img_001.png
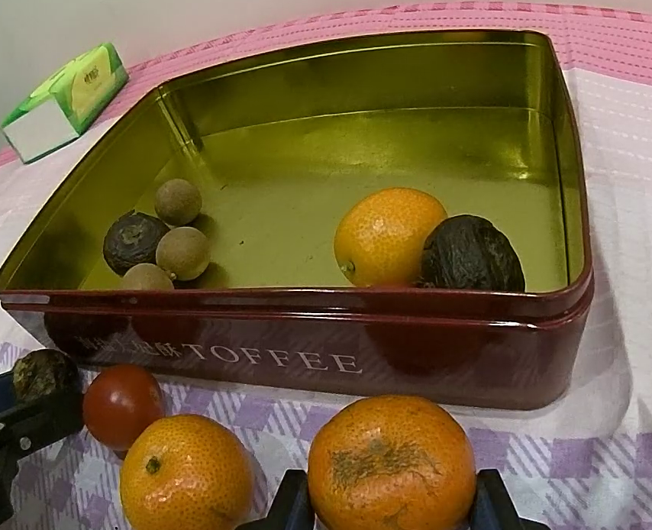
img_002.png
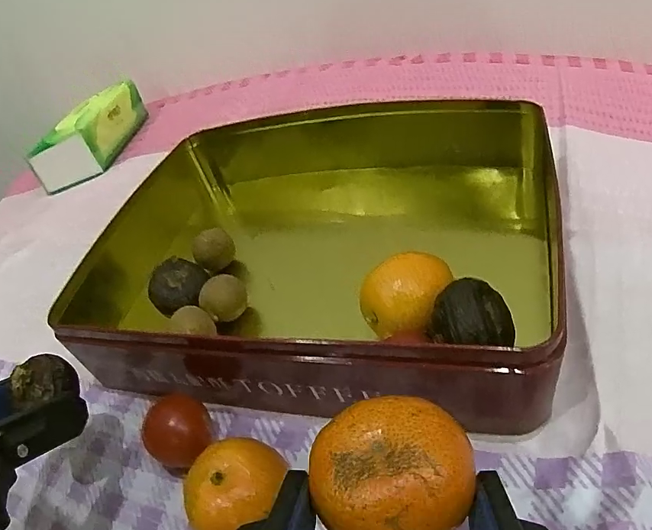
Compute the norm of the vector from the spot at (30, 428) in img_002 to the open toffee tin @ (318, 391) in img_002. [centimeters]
11.3 centimetres
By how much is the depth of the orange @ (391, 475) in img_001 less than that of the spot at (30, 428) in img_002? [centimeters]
5.0 centimetres
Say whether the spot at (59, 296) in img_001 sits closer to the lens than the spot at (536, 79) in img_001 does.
yes
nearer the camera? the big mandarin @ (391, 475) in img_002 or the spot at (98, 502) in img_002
the big mandarin @ (391, 475) in img_002
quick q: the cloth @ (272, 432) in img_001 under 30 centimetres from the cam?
yes
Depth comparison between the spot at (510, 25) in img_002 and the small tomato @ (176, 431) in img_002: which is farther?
the spot at (510, 25) in img_002
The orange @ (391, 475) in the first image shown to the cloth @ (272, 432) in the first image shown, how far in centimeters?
6.1 centimetres
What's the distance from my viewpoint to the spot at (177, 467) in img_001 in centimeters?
11.2 centimetres
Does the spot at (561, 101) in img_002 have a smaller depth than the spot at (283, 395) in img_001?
no
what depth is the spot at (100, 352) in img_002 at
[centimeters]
20.1 centimetres
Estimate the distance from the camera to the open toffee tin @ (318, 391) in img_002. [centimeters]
16.8 centimetres
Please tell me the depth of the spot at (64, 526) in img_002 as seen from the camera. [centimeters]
17.8 centimetres
